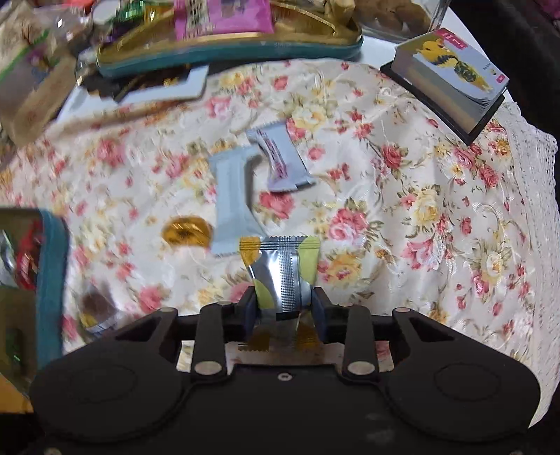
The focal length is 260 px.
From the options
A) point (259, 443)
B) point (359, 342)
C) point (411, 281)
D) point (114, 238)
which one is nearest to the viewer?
point (259, 443)

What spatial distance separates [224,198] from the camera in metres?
0.175

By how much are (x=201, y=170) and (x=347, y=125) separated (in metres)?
0.126

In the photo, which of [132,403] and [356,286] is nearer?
[132,403]

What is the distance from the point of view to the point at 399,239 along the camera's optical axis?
7.22 inches

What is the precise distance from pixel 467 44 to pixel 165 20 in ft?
1.186

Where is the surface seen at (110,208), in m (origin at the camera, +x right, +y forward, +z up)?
(-0.162, 0.199, 0.020)

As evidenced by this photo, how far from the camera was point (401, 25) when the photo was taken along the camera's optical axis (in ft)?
0.746

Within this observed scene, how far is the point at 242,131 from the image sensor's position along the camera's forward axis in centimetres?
21.0

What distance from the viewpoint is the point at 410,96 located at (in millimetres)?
220

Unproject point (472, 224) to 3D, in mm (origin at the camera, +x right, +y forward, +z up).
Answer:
(160, 184, 4)

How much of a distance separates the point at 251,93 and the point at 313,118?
0.062 metres

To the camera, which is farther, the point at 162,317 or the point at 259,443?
the point at 162,317

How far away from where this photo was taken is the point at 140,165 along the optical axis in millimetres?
206

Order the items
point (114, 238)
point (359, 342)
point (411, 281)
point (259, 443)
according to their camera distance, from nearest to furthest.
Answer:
point (259, 443) < point (359, 342) < point (411, 281) < point (114, 238)

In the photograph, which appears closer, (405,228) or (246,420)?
(246,420)

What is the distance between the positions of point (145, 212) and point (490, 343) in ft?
1.032

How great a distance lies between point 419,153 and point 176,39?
26.8cm

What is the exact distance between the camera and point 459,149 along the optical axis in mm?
203

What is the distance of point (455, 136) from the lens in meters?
0.209

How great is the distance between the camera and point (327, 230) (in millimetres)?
188

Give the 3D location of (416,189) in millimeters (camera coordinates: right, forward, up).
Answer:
(106, 194, 33)

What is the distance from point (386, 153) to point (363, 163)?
29 millimetres
